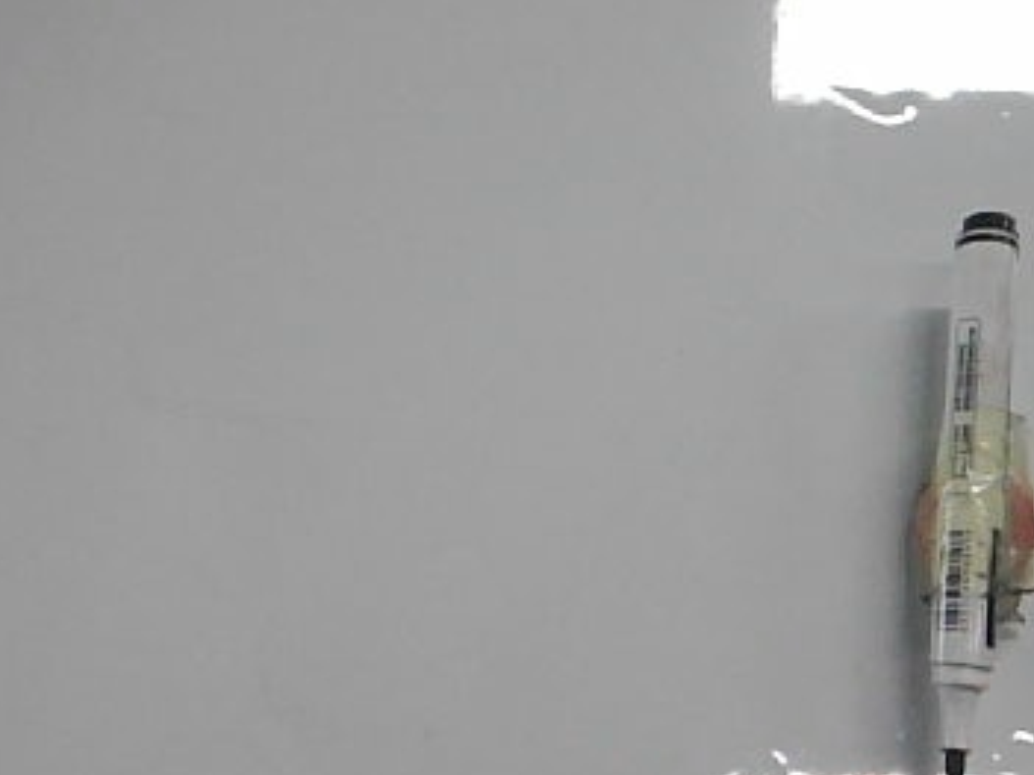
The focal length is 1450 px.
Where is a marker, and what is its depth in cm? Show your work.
Pixel: (970, 605)
Edges: (970, 216), (970, 744)
Apparent size = 744 − 216 = 528 px
Physical size ≈ 12.7 cm
Distance = focal length × physical size / apparent size = 1450 × 12.7 / 528 = 34.9 cm
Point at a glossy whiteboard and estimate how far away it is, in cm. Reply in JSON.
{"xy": [328, 369], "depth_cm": 36.8}
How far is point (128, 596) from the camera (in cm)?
35.0
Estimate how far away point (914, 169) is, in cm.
38.7
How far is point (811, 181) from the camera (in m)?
0.386
